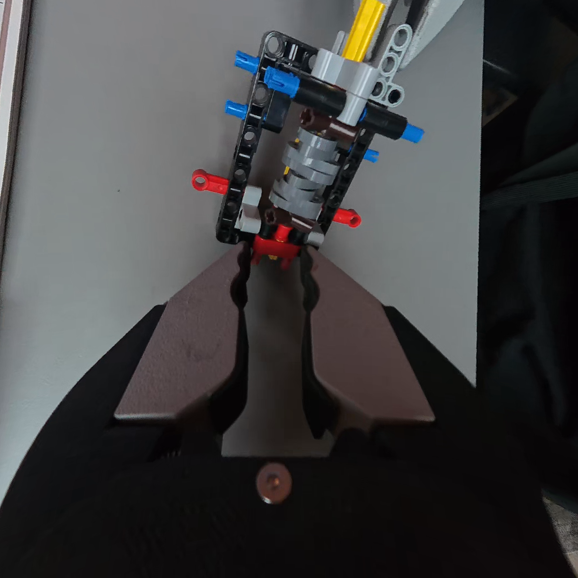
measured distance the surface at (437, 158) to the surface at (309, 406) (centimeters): 21.6
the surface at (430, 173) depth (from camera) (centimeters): 21.5
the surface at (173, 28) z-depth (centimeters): 14.9
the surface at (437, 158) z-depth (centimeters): 21.9
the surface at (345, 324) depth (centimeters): 8.9
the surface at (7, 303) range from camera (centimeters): 12.0
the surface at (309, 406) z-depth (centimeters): 7.8
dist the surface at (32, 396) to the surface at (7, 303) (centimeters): 4.0
